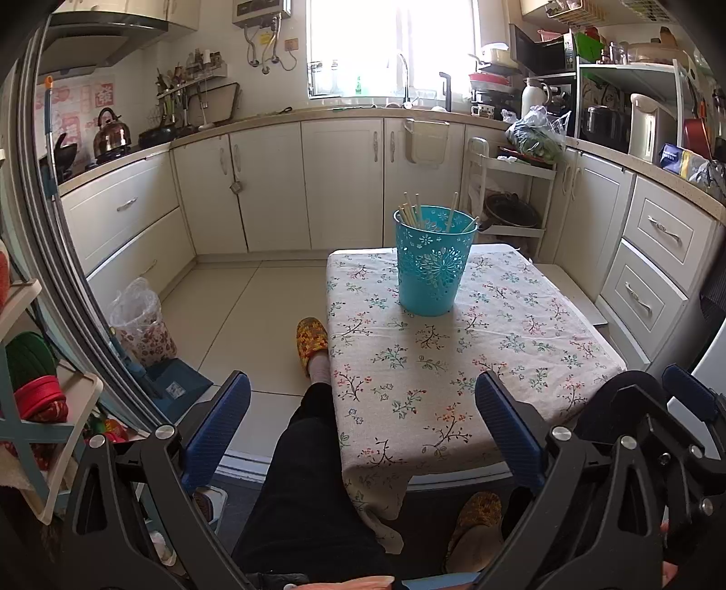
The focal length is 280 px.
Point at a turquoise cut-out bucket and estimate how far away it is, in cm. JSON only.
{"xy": [434, 263], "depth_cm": 40.7}
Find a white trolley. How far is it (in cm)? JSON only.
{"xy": [512, 230], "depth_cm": 105.6}
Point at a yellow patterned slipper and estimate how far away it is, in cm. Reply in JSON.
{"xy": [312, 343], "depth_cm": 84.7}
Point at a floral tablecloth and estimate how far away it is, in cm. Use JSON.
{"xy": [454, 377], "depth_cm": 36.1}
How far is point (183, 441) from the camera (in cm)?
6.4
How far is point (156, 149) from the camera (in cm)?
97.3
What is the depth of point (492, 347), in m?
0.404
